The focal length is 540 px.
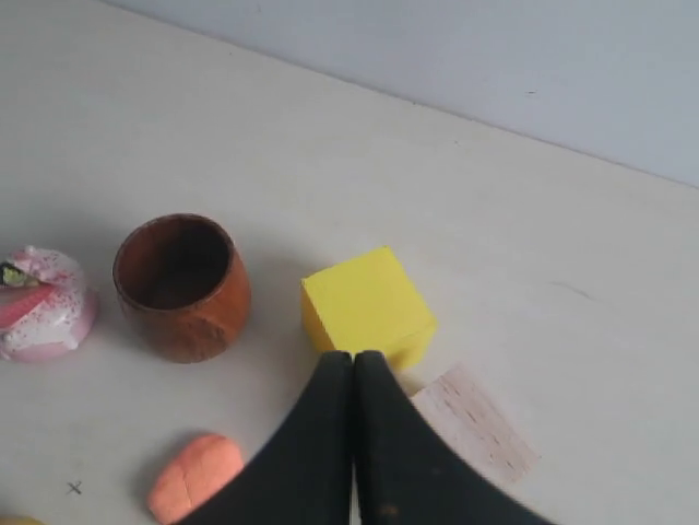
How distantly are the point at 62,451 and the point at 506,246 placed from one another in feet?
1.104

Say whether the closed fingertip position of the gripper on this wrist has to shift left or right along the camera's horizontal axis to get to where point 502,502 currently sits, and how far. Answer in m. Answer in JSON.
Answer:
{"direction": "right", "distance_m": 0.017}

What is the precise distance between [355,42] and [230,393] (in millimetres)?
325

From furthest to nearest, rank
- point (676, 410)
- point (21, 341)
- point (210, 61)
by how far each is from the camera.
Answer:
point (210, 61)
point (676, 410)
point (21, 341)

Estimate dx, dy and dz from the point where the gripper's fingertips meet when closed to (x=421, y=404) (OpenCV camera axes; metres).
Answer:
(0.038, 0.055, 0.172)

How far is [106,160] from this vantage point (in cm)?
45.4

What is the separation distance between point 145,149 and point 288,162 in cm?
12.2

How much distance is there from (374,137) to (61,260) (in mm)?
274

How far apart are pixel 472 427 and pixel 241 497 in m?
0.244

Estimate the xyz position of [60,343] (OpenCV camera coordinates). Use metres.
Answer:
(-0.177, 0.064, 0.334)

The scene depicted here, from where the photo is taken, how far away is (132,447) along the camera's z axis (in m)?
0.327

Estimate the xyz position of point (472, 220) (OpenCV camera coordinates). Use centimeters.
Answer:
(10.2, -1.6, 44.3)

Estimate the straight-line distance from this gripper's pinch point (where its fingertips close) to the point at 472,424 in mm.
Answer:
190

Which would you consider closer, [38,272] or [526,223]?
[38,272]

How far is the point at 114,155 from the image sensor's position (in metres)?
0.457

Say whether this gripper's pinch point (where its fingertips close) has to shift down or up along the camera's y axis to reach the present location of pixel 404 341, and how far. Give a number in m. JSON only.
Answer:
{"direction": "down", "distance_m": 0.026}

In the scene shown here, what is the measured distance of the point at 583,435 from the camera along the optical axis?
1.138 feet

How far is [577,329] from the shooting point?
1.281 feet

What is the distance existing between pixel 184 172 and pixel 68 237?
0.333ft

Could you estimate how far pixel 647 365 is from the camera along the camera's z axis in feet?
1.236

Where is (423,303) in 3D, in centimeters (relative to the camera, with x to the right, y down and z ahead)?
(4.5, 3.8, 32.5)

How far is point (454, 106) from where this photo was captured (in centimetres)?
50.7

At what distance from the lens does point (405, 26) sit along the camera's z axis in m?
0.460

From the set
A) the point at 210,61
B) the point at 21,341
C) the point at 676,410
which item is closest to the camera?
the point at 21,341

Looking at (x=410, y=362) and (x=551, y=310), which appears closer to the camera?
(x=410, y=362)

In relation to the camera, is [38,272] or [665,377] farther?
[665,377]

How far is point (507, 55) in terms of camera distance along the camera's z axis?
444 millimetres
